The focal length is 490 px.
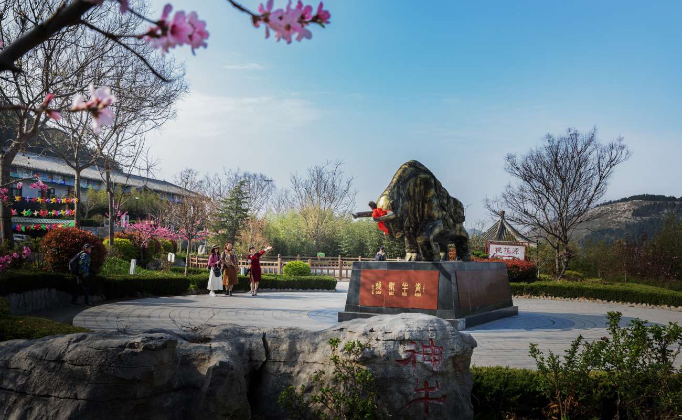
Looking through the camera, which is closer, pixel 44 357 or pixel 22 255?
pixel 44 357

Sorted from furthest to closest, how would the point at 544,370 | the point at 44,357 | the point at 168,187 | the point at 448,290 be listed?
the point at 168,187 → the point at 448,290 → the point at 544,370 → the point at 44,357

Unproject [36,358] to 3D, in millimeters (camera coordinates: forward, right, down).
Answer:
(3338, -2058, 1003)

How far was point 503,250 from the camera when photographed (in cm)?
2059

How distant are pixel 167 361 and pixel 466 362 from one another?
227 centimetres

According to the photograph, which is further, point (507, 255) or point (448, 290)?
point (507, 255)

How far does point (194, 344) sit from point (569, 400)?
3.10 metres

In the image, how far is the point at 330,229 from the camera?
37625mm

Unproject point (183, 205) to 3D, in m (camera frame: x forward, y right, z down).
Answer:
(24.88, -7.91, -0.21)

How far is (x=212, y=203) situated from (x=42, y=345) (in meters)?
30.3

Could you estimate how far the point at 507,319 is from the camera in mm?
10711

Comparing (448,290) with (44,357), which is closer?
(44,357)

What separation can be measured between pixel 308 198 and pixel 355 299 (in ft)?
99.8

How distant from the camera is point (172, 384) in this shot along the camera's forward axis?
3436mm

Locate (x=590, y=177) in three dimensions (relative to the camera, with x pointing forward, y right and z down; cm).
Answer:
(2206, 1116, -145)

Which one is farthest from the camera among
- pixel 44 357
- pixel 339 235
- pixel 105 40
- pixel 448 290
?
pixel 339 235

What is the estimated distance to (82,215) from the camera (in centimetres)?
3956

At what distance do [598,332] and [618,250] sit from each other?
14357mm

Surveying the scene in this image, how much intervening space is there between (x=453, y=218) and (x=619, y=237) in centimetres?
3007

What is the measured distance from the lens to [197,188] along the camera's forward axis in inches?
1368

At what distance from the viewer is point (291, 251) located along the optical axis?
117 feet

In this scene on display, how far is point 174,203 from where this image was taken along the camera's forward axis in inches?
1406

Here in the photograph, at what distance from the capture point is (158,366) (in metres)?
3.27
